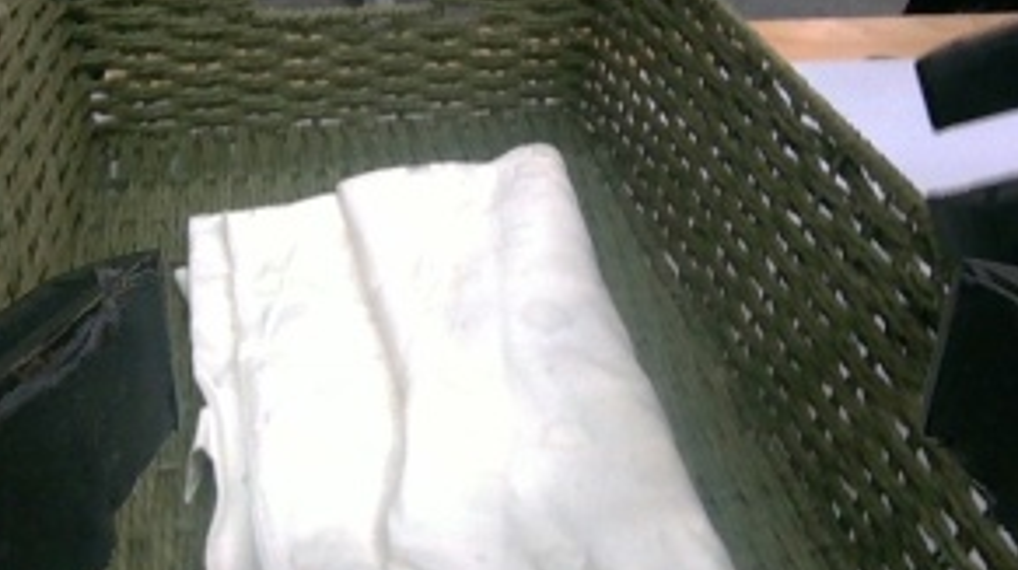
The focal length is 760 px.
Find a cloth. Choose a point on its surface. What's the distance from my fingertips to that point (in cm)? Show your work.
Where the fingertips would meet: at (544, 306), depth: about 11.4 cm
Cloth: at (474, 428), depth: about 25.2 cm
Ahead = object depth - fingertip depth = 25.2 - 11.4 = 13.8 cm
Right of the fingertips: about -1.1 cm
Down from the fingertips: about 5.0 cm
Straight-line distance = sqrt(ahead^2 + right^2 + down^2) = sqrt(13.8^2 + (-1.1)^2 + 5.0^2) = 14.7 cm
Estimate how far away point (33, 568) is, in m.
0.065
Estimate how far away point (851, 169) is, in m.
0.231
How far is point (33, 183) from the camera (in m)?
0.262
